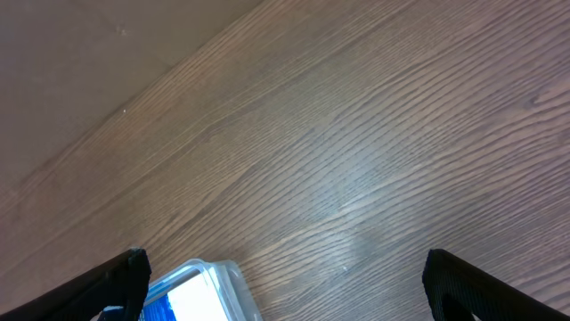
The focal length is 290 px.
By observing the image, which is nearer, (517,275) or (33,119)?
(517,275)

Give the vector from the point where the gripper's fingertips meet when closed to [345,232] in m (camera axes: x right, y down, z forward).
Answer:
(0.084, 0.063, 0.293)

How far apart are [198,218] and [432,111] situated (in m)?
0.379

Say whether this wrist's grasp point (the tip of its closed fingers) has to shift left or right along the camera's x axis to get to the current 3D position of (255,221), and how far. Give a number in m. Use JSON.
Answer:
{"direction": "left", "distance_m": 0.041}

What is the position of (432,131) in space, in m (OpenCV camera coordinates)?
(0.196, -0.036, 0.376)

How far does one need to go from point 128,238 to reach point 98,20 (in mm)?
350

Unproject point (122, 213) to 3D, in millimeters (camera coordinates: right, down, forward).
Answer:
(-287, 97, 516)

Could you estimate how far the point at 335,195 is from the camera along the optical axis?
1.316 ft

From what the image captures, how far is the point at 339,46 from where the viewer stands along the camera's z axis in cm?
44.1

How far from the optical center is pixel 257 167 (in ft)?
1.468

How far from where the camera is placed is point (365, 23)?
0.434 metres

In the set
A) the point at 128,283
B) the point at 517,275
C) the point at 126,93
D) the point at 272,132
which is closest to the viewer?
the point at 128,283

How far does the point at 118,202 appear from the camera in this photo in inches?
20.65

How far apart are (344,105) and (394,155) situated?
0.330 ft

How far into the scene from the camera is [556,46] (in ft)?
1.144

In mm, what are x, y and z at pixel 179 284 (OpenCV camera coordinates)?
(-143, 175, 400)

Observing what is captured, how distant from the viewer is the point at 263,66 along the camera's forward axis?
0.478 m

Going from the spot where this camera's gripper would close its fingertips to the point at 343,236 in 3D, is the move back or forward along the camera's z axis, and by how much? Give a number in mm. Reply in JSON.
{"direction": "forward", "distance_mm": 293}

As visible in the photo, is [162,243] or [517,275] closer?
[517,275]

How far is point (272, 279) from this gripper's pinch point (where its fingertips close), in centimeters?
34.2

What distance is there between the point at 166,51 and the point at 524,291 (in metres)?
0.611

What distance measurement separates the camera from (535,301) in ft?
0.199

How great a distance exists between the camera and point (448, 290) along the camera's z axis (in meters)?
0.080

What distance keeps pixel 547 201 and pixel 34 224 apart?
2.789ft

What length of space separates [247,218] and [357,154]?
18.8cm

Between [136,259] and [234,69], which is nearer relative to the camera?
[136,259]

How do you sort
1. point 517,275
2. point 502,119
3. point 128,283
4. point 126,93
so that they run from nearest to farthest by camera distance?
point 128,283
point 517,275
point 502,119
point 126,93
